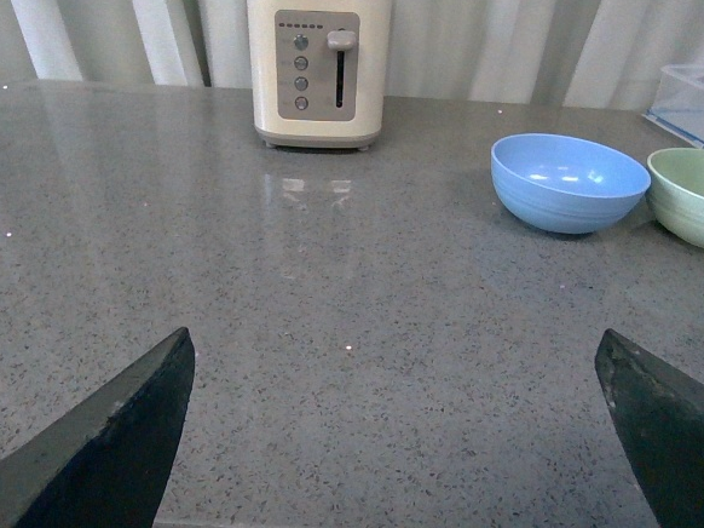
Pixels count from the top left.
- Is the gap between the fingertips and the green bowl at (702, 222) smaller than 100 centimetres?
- Yep.
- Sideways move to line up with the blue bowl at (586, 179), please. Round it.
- Right by 22 centimetres.
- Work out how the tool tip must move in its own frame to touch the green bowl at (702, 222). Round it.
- Right by 28 centimetres / down by 11 centimetres / forward by 27 centimetres.
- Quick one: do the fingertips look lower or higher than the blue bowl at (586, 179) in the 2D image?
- Lower.
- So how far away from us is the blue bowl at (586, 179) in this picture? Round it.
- Approximately 46 centimetres.
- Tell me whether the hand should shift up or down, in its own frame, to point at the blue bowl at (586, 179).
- Down.
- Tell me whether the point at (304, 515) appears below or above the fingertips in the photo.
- Below.
